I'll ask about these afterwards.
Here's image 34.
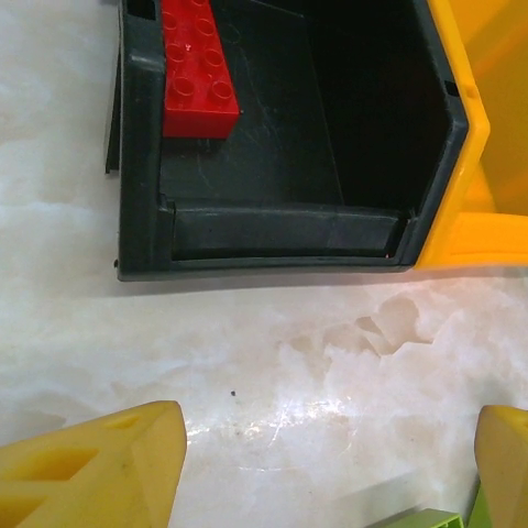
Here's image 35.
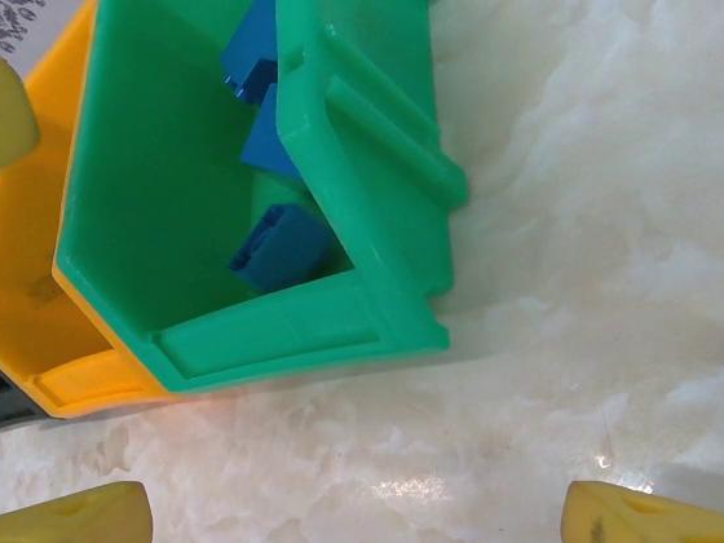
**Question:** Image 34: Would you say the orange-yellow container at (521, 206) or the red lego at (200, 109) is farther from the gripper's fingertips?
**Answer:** The orange-yellow container.

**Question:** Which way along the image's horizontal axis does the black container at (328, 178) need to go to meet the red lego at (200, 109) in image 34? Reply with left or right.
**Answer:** Left.

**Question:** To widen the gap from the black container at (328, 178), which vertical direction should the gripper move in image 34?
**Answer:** Down.

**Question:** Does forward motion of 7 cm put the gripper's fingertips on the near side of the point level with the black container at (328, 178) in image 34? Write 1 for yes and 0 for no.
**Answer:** 1

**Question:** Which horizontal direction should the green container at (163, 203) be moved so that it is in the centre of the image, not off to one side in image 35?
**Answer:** Right.

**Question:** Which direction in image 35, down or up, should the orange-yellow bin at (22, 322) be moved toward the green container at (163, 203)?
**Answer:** Up.

